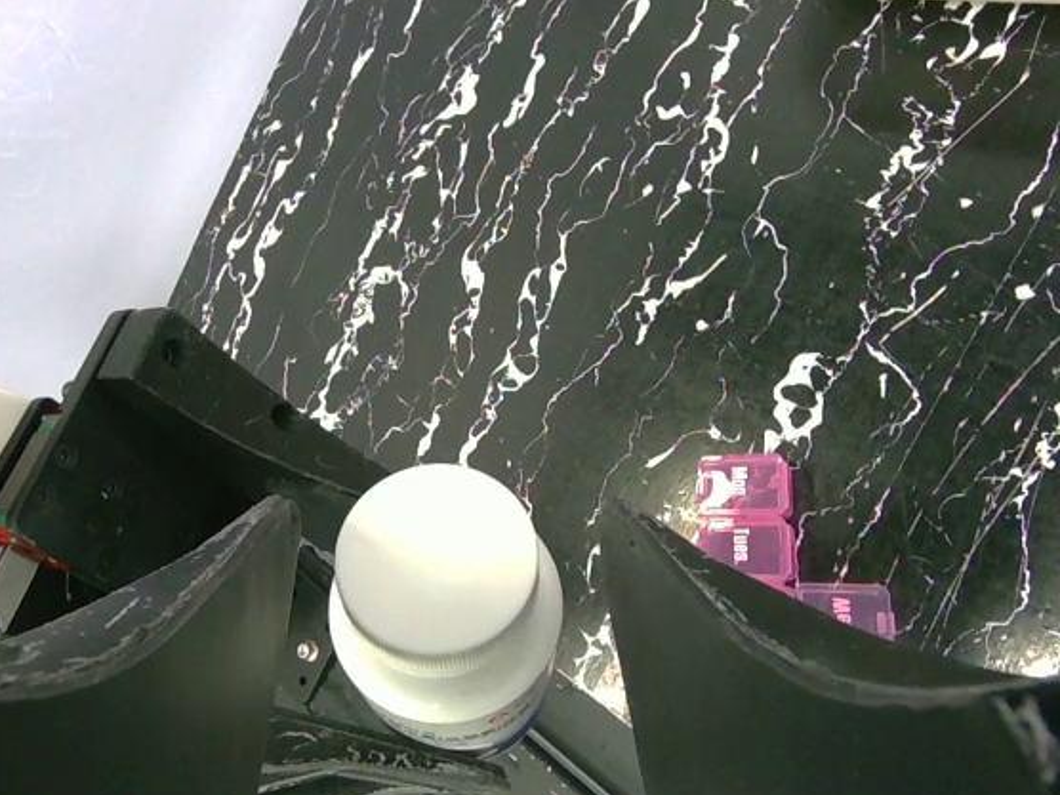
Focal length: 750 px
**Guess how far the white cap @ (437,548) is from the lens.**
13.9 cm.

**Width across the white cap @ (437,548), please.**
3.7 cm.

